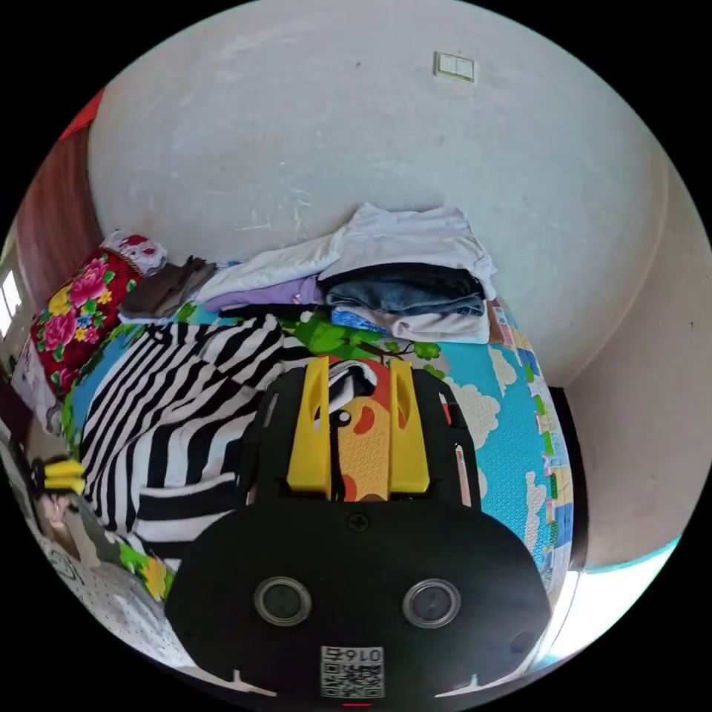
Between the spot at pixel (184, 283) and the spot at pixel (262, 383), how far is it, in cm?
Estimated: 66.1 cm.
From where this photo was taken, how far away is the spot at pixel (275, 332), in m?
Somewhere near 0.491 m.
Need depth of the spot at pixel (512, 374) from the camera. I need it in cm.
Depth: 41.6 cm.
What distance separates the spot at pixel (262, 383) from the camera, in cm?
Depth: 39.2 cm.
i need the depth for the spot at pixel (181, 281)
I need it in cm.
The spot at pixel (181, 281) sits about 61.7 cm away.
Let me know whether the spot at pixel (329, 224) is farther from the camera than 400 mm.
Yes.
